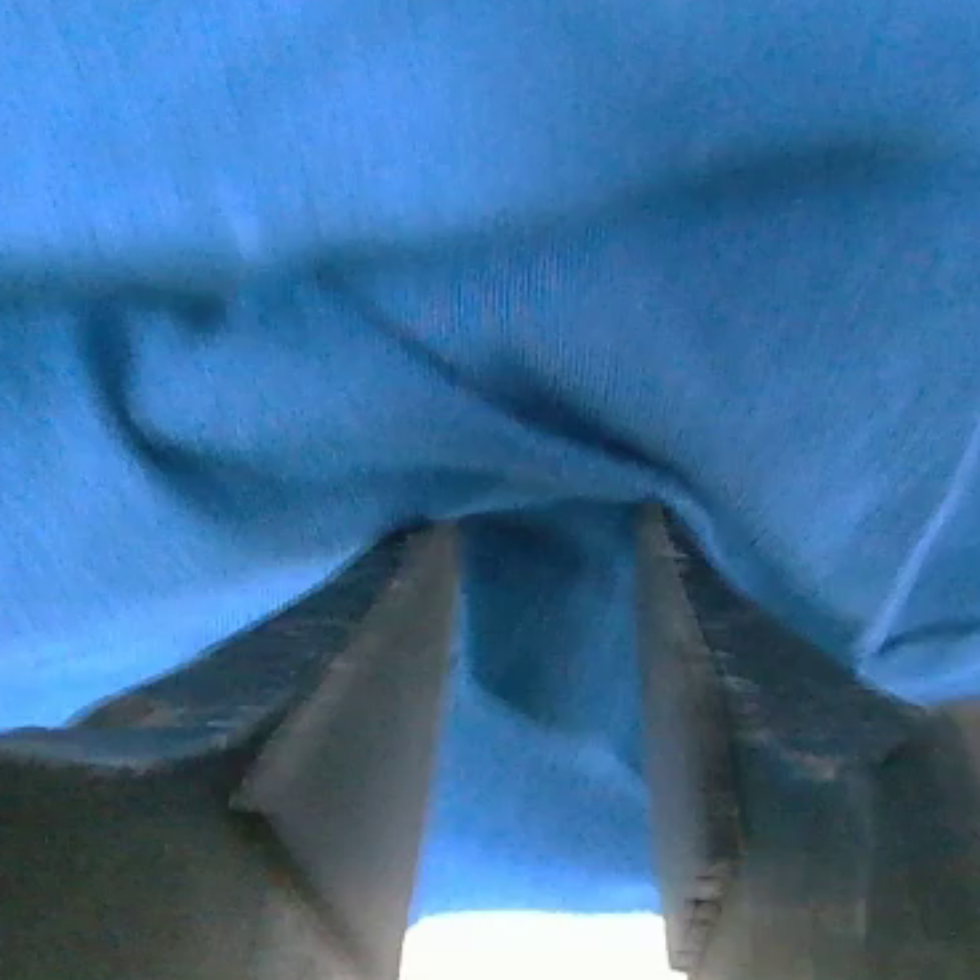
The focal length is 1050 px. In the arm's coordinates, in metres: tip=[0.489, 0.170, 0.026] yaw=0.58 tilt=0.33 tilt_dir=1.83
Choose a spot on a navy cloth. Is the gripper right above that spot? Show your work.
Navy cloth: at (246, 163)
Spot straight below the gripper: (540, 521)
Offset right in the picture ≈ -0.032 m
Offset up in the picture ≈ 0.055 m
Picture right, in the arm's axes = (cos(yaw), sin(yaw)) = (cos(0.58), sin(0.58)) = (0.836, 0.548)
Picture up, in the arm's axes = (-sin(yaw), cos(yaw)) = (-0.548, 0.836)
Move = offset right * picture right + offset up * picture up = -0.032 * (0.836, 0.548) + 0.055 * (-0.548, 0.836) = (-0.057, 0.028) m
Target = tip + move = (0.489, 0.170) + (-0.057, 0.028) = (0.432, 0.198) m
Distance to move = sqrt((-0.057)^2 + 0.028^2) = 0.064 m
Lined up (within 0.02 m)? 0.064 >= 0.02, so no
